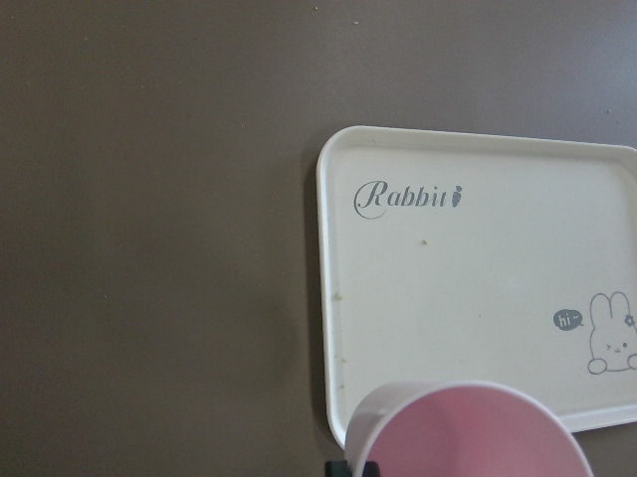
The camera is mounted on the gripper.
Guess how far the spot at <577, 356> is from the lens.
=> 36.0 cm.
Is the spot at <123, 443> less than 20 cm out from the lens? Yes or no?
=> No.
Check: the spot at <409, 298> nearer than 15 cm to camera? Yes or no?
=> No.
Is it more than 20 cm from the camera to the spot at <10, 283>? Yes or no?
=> Yes.
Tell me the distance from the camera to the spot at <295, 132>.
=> 31.8 cm.
